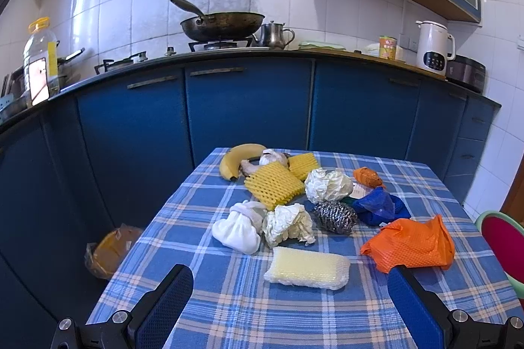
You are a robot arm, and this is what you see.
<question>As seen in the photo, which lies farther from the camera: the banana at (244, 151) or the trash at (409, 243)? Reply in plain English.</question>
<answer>Seen from the camera, of the banana at (244, 151) and the trash at (409, 243) the further one is the banana.</answer>
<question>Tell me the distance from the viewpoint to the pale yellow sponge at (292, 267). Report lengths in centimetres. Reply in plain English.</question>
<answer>The camera sees the pale yellow sponge at (292, 267) at a depth of 23.4 centimetres.</answer>
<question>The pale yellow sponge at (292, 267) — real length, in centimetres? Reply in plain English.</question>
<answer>Tip to tip, the pale yellow sponge at (292, 267) measures about 8.3 centimetres.</answer>
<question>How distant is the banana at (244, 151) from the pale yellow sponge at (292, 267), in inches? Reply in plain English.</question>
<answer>The Euclidean distance from the pale yellow sponge at (292, 267) to the banana at (244, 151) measures 11.9 inches.</answer>
